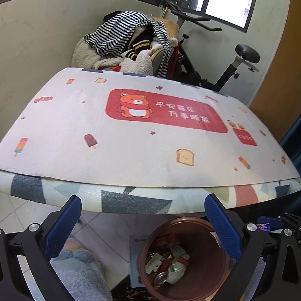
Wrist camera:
From the viewpoint of this photo, the bench at pixel (x=143, y=140) is 32.6 cm away.
Out of the white mat at pixel (x=94, y=126) and the exercise bike at pixel (x=228, y=74), closest to the camera is the white mat.
A string stretched from the bench at pixel (x=143, y=140) to the white mat at pixel (x=94, y=126) would measure 11.7 cm.
Straight-line distance, the exercise bike at pixel (x=228, y=74) to the can at pixel (x=160, y=277): 126.7 cm.
For the bin at pixel (x=183, y=259) versus the can at pixel (x=160, y=277), the deeper object is the bin.
